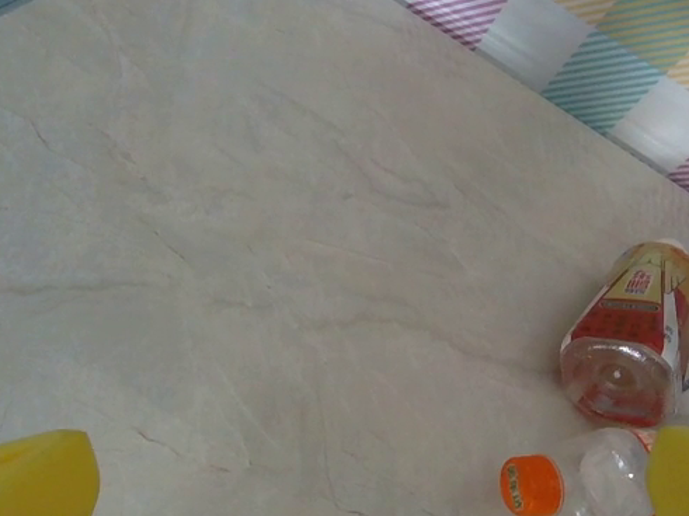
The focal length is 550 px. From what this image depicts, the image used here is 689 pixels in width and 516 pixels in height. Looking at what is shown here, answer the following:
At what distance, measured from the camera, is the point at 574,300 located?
42.1 cm

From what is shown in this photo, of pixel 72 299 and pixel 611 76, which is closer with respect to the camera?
pixel 72 299

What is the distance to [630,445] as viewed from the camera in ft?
0.96

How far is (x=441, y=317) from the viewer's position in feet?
1.19

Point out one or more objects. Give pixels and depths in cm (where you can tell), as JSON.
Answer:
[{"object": "orange-capped clear bottle", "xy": [592, 474]}, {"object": "red-labelled bottle", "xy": [632, 334], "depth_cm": 32.3}]

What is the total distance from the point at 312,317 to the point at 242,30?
0.26 m

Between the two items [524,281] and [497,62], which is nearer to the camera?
[524,281]

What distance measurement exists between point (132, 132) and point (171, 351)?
151 millimetres

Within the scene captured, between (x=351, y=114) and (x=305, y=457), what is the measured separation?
0.27 meters

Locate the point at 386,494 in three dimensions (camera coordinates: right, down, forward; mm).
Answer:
(22, 123, 287)

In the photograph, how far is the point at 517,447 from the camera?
1.085 feet

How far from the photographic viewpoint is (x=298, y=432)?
0.29m

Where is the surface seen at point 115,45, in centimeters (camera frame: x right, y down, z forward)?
(-16.0, -14.9, 38.7)

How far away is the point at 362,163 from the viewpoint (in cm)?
41.7

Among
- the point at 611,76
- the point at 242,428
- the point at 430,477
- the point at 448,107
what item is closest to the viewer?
the point at 242,428

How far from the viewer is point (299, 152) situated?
1.308 ft

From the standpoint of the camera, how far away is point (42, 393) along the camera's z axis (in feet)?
0.84

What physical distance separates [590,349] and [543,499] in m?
0.10
